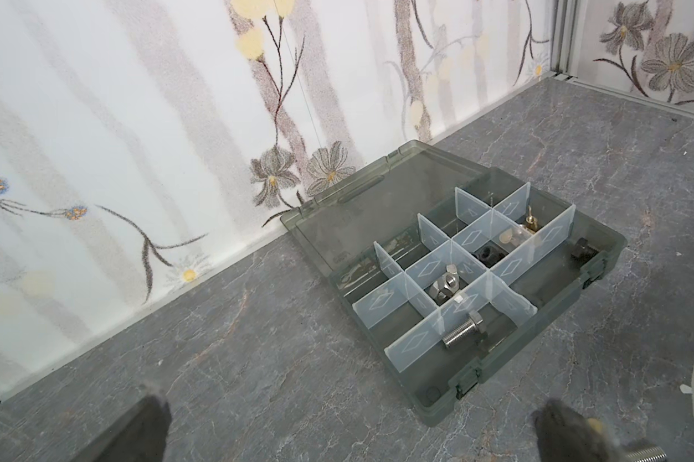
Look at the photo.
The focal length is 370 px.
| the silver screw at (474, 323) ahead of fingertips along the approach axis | 0.243 metres |
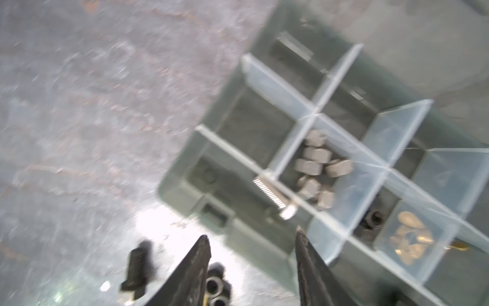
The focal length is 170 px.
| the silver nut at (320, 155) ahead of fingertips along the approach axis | 0.089 metres |
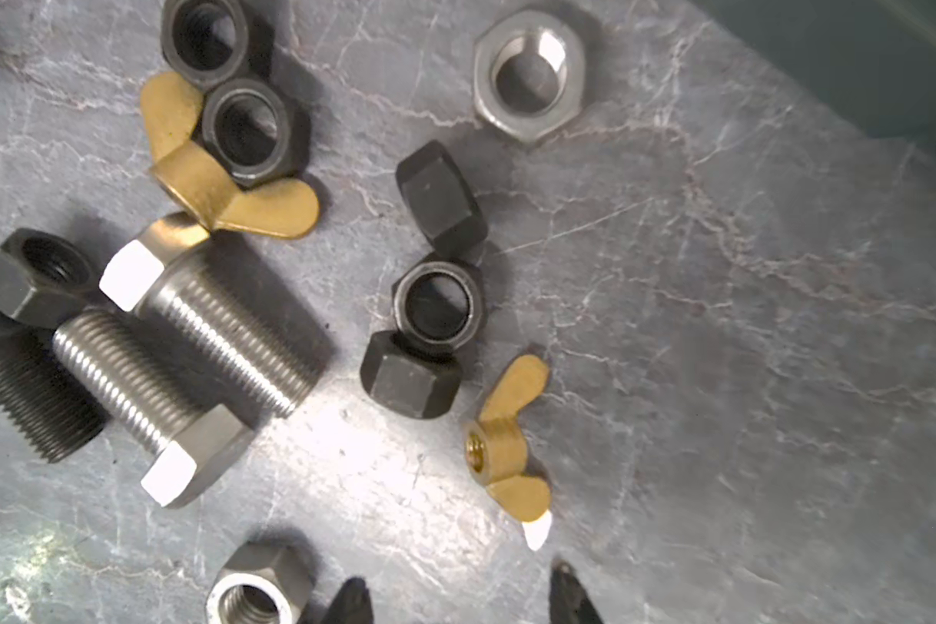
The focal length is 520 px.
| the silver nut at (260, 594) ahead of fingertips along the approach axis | 0.037 metres |
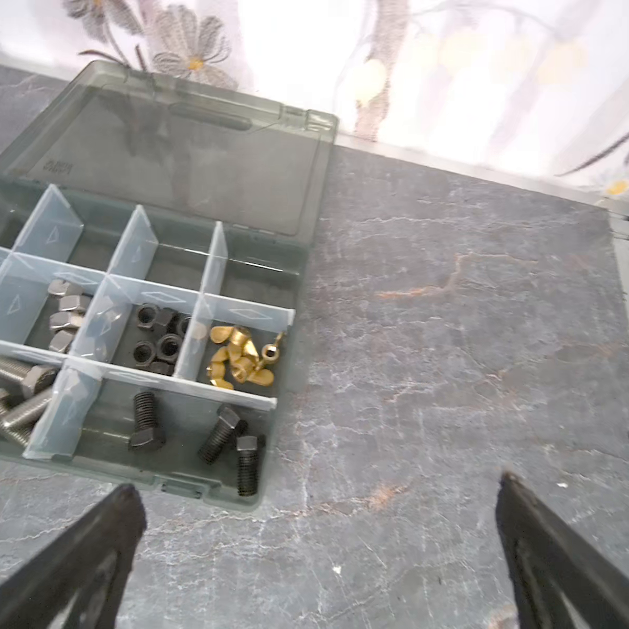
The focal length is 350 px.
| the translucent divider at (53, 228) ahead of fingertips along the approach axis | 0.241 metres |
